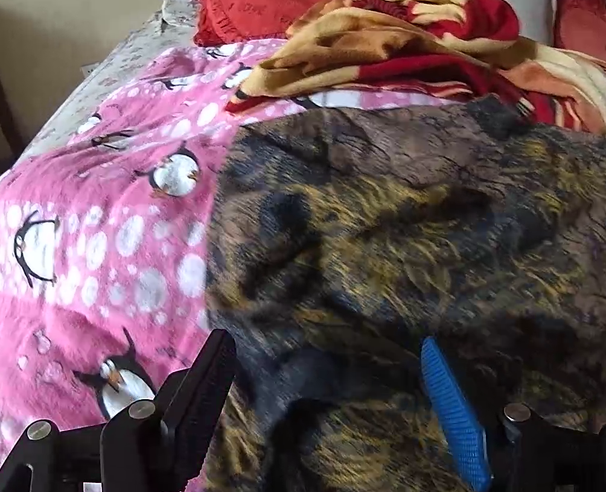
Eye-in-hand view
Question: which of point (334, 231) and point (101, 257) does the camera see from farther away
Answer: point (101, 257)

Question: Is point (119, 301) at a shallower depth than point (350, 264)? Reply YES or NO.
Answer: NO

Question: how far away is the pink penguin blanket at pixel (91, 242) from the camera in this shot
Measure in cm.
Answer: approx. 19.7 cm

Question: Give me the depth of the dark patterned garment at pixel (483, 242). Measure in cm.
Answer: approx. 15.3 cm

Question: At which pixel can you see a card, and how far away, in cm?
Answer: not in view

